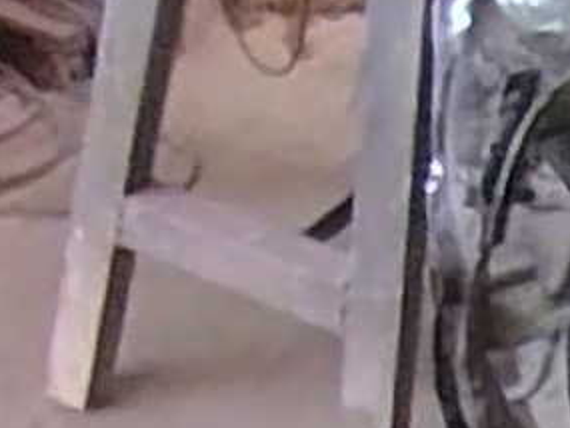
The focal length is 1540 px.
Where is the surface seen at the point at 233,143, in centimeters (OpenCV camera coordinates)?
(-6.4, -8.9, 193.8)

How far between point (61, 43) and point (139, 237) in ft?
2.397

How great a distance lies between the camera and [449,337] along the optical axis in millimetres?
547

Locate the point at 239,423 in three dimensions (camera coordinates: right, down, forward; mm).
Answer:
(-42, 196, 1480)

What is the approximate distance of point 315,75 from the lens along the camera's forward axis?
7.364 ft

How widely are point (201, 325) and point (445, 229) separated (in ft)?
3.337

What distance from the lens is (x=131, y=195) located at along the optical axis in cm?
135.6

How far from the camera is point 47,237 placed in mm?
1726

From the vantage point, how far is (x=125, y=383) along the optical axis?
1546mm

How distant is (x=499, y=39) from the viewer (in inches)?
19.72

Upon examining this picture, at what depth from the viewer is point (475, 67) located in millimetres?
509

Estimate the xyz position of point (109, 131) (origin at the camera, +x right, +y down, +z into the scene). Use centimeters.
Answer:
(-14.7, -7.0, 132.1)

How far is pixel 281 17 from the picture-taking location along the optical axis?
7.589ft

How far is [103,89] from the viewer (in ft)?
4.280
